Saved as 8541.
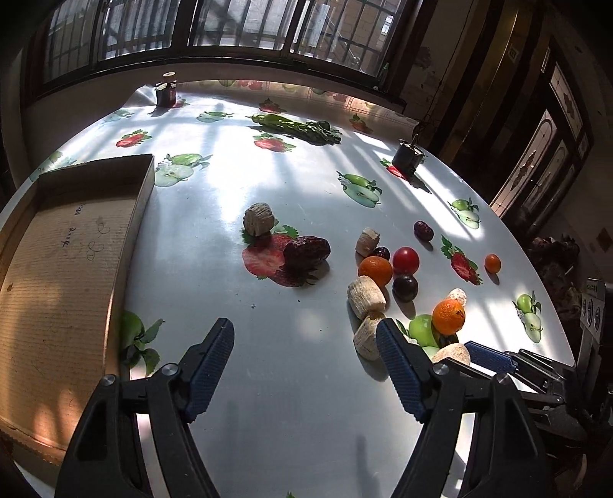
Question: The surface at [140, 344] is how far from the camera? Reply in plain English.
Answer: The depth is 12.3 cm.

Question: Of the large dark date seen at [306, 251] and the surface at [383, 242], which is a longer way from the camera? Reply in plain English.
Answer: The surface at [383, 242] lies farther out.

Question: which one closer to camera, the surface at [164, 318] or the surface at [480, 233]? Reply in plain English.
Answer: It looks like the surface at [164, 318] is nearer.

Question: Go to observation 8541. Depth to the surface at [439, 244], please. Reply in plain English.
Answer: 29.8 cm, roughly.

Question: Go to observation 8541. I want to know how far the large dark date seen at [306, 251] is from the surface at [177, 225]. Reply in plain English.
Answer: Approximately 12.6 cm.

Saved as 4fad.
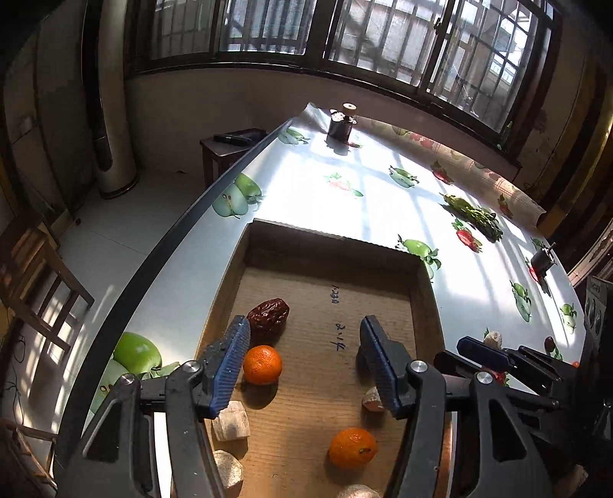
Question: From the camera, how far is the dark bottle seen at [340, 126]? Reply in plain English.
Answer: About 50.3 cm from the camera.

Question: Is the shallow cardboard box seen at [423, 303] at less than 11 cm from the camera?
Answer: no

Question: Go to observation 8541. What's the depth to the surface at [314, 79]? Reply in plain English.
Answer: Close to 98.1 cm.

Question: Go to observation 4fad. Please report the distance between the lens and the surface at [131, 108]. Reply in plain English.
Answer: The camera is 108.3 cm from the surface at [131, 108].

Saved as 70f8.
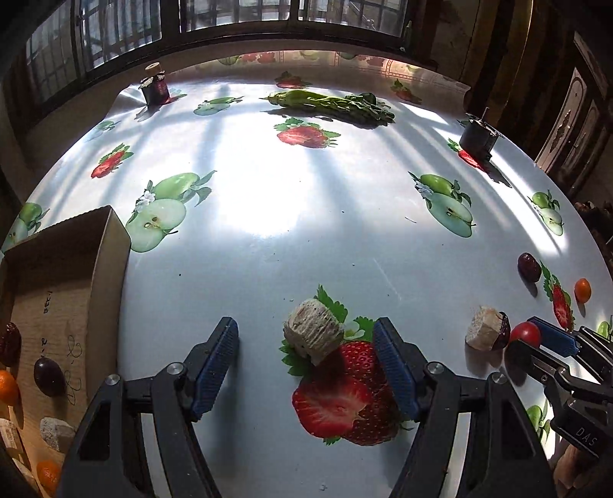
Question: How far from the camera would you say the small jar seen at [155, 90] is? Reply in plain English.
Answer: Its depth is about 31.5 cm.

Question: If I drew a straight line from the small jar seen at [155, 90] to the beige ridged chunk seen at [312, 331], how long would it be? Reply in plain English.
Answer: 53.2 cm or so.

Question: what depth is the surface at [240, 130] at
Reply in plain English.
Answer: Depth: 24.4 cm.

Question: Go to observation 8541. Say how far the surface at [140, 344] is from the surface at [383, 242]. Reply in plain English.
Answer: 25.7 cm

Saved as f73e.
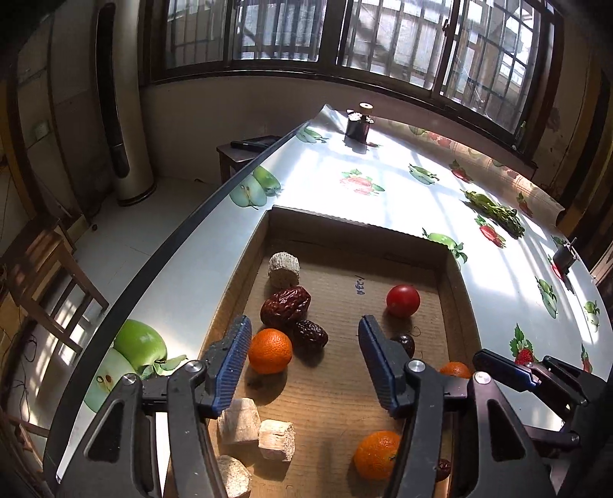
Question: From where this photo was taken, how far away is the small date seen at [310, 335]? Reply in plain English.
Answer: That's 16.2 cm.

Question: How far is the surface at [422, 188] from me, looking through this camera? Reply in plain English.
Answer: About 38.7 cm from the camera.

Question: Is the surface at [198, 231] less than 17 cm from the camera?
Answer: no

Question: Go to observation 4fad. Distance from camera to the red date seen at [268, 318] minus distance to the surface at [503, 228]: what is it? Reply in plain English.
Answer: Just about -26.1 cm.

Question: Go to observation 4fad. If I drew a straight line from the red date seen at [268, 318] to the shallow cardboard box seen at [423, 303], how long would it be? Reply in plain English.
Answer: I'd say 16.2 cm.

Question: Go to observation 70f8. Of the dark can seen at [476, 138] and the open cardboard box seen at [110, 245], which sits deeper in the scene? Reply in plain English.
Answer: Probably the dark can.

